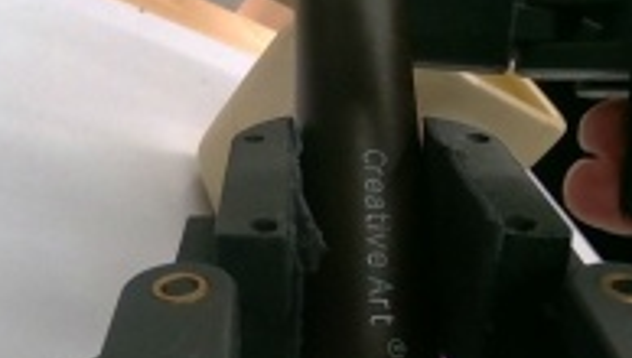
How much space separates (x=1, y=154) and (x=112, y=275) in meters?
0.056

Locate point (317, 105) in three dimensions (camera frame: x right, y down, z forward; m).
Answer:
(0.000, -0.010, 0.096)

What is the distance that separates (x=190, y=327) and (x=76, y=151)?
0.209 metres

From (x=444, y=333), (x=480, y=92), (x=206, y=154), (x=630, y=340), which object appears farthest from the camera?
(x=206, y=154)

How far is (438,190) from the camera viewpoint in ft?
0.304

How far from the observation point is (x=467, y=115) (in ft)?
0.728

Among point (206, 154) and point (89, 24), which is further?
point (89, 24)

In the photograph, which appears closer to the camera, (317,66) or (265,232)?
(265,232)

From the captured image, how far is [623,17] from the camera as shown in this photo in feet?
0.479

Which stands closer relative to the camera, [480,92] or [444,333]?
[444,333]

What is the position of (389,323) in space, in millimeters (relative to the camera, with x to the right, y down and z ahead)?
(9, 17, 85)

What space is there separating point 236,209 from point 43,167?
0.594ft

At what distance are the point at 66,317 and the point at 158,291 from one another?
14.4 centimetres

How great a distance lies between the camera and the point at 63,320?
198 millimetres

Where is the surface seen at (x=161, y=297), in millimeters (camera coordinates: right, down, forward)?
(-15, 12, 69)

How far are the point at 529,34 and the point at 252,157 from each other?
0.279 ft

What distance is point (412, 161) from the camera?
0.094 metres

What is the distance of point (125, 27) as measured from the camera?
0.352m

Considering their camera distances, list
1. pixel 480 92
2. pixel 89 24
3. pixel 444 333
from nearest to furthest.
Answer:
pixel 444 333 → pixel 480 92 → pixel 89 24

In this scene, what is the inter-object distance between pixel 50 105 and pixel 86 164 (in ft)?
0.102

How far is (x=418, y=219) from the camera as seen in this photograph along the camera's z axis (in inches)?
3.62

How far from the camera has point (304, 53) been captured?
0.330ft

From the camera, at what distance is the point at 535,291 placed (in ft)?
0.252
